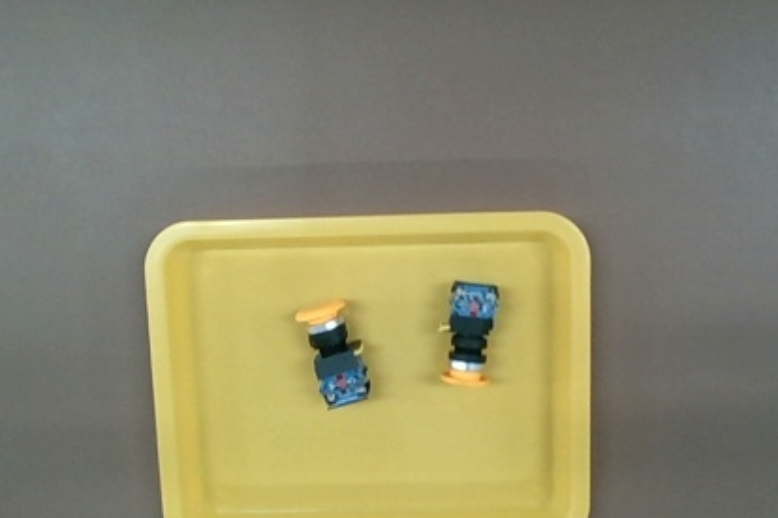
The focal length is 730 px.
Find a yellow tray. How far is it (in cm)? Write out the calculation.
Pixel: (431, 466)
Edges: (155, 389), (589, 380)
Size in the image = sqrt((589 - 155)^2 + (389 - 380)^2) = 434 px
True size: about 33.2 cm
Distance from the camera = focal length * true size / size in the image = 730 * 33.2 / 434 = 55.8 cm
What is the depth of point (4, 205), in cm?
57.2
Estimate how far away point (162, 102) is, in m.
0.561
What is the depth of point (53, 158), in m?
0.567
